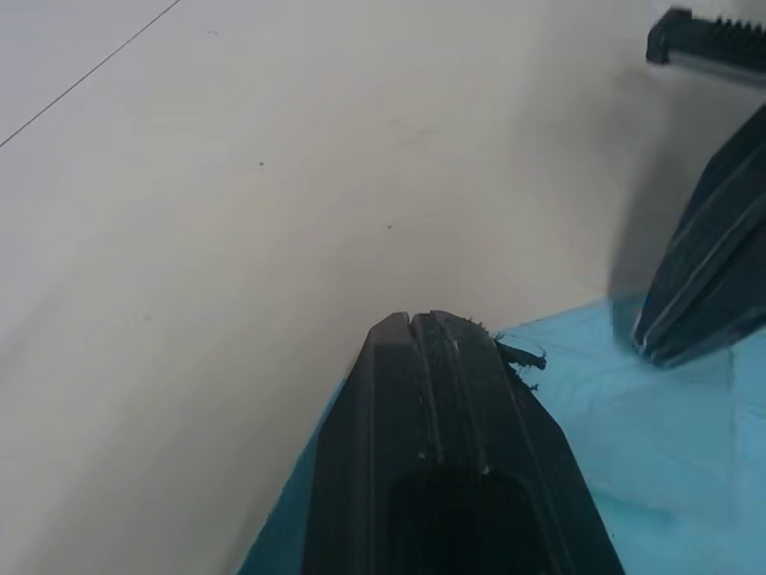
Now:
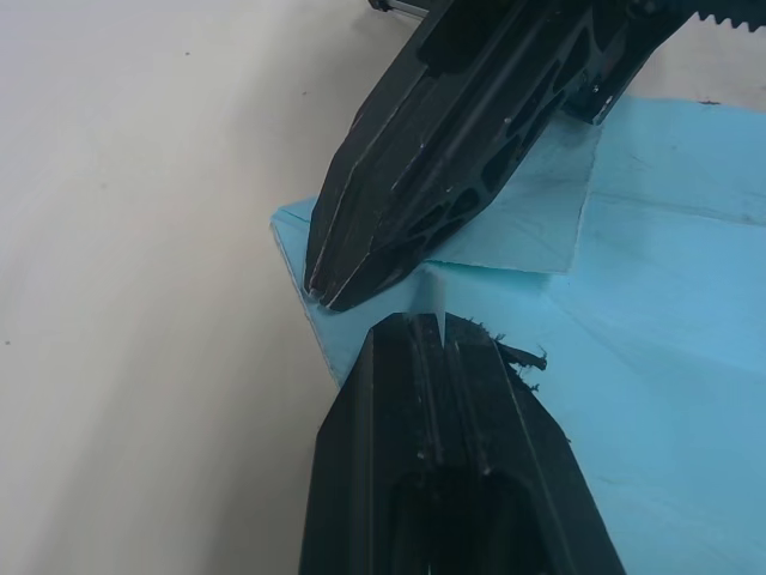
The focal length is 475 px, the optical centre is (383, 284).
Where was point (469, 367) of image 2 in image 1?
on the gripper
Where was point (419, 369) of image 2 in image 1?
on the gripper
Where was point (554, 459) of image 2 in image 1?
on the gripper
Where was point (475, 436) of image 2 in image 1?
on the gripper
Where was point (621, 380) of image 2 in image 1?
out of view
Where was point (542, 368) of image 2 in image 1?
moved
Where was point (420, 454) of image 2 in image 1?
on the gripper
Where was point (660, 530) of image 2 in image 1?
out of view
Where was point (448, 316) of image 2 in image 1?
on the gripper
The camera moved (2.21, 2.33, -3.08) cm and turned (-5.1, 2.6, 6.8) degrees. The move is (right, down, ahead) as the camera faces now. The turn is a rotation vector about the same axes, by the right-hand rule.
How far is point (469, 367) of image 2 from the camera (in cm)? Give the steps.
Same point in image 1: it moves with the camera, so can't triangulate
Estimated depth ≈ 6.8 cm
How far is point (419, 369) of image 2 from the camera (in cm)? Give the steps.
Same point in image 1: it moves with the camera, so can't triangulate
Estimated depth ≈ 6.9 cm
